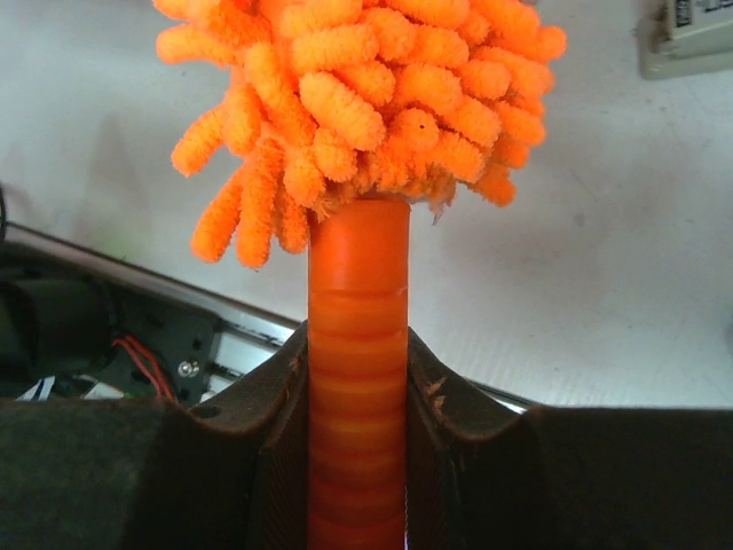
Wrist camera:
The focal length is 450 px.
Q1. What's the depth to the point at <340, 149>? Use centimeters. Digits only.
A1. 9

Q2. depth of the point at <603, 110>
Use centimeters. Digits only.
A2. 24

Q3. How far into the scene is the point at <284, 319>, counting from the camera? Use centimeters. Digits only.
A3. 29

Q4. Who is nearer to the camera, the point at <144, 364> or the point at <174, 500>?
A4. point at <174, 500>

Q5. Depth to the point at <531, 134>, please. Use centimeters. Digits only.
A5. 10

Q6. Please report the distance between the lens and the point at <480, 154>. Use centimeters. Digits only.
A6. 10

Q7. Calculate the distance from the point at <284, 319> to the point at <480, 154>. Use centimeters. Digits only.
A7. 21

